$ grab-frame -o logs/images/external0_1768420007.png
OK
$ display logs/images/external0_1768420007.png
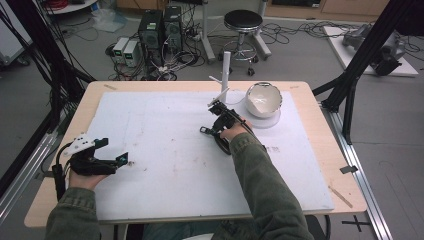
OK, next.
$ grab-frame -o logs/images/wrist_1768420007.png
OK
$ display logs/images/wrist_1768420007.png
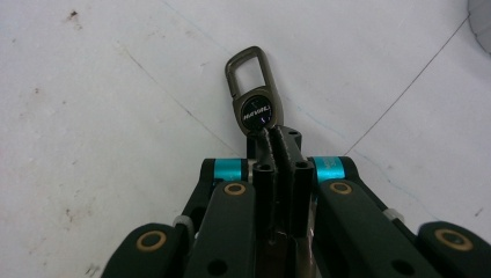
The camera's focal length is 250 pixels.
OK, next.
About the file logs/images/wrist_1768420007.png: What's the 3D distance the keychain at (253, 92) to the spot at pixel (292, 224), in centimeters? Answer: Around 5.0 cm
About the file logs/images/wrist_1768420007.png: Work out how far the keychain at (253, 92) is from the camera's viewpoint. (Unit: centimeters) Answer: Around 9.6 cm
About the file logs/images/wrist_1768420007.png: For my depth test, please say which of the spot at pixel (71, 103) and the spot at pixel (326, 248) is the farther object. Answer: The spot at pixel (71, 103)
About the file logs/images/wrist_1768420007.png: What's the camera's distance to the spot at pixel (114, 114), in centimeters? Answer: Around 13.7 cm
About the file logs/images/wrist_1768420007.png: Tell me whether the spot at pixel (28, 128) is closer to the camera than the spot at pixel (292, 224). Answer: No
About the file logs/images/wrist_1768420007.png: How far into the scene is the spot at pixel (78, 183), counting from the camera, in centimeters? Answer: Around 13.9 cm
